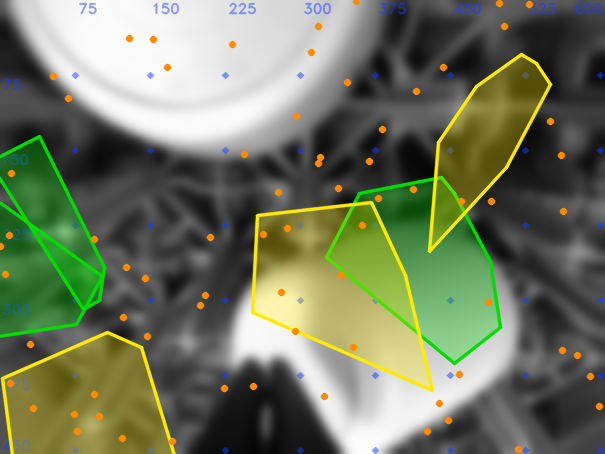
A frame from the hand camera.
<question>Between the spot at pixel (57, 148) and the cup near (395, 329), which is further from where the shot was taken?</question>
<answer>spot at pixel (57, 148)</answer>
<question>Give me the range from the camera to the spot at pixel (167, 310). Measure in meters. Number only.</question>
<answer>0.22</answer>
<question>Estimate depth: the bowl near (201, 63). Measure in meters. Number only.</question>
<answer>0.11</answer>
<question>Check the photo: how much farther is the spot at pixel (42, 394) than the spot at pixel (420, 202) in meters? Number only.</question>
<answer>0.03</answer>
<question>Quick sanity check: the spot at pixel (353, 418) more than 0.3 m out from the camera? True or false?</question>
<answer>False.</answer>
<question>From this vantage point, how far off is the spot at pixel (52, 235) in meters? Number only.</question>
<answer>0.21</answer>
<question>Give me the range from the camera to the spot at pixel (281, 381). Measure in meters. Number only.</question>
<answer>0.08</answer>
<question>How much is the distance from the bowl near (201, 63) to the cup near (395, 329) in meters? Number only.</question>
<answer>0.09</answer>
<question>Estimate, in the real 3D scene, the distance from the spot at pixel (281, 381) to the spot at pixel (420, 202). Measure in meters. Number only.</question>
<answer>0.14</answer>
